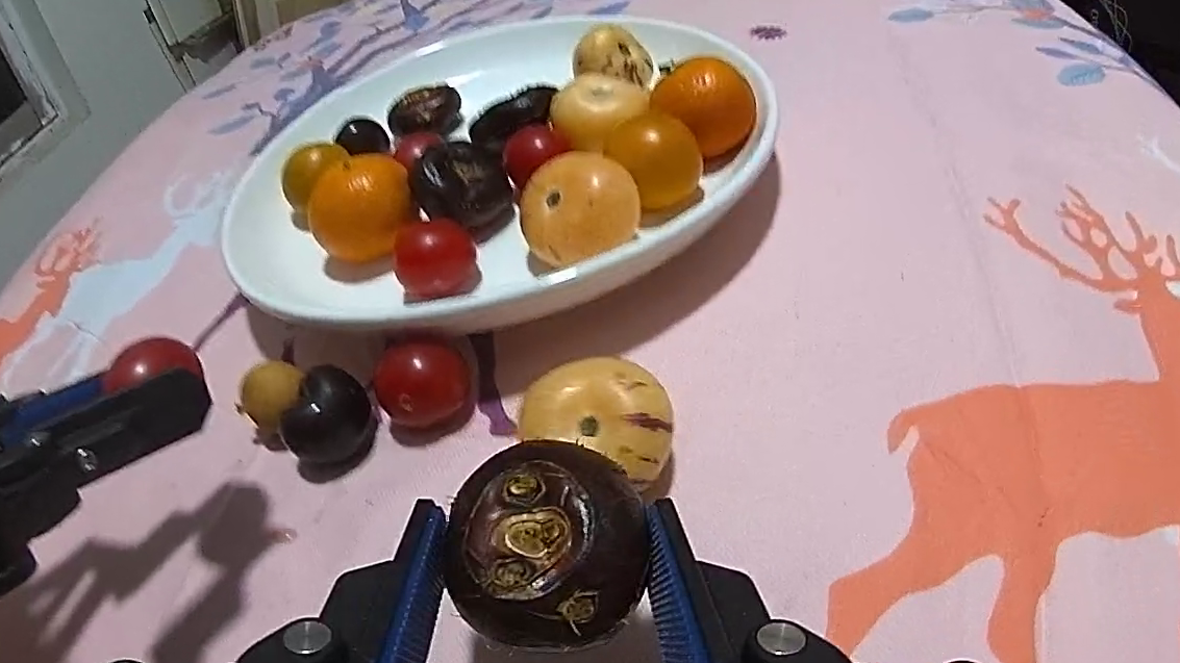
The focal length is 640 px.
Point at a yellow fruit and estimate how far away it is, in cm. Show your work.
Pixel: (596, 414)
Edges: (535, 382), (672, 442)
Size in the image = √((672 - 535)² + (442 - 382)²) = 150 px
Real size ≈ 3.9 cm
Distance = focal length · real size / size in the image = 640 · 3.9 / 150 = 16.6 cm
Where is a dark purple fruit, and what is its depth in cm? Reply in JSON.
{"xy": [544, 555], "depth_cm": 10.6}
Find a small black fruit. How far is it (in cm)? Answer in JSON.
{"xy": [327, 412], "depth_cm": 19.4}
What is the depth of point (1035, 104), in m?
0.25
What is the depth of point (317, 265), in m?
0.27
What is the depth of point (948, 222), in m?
0.21
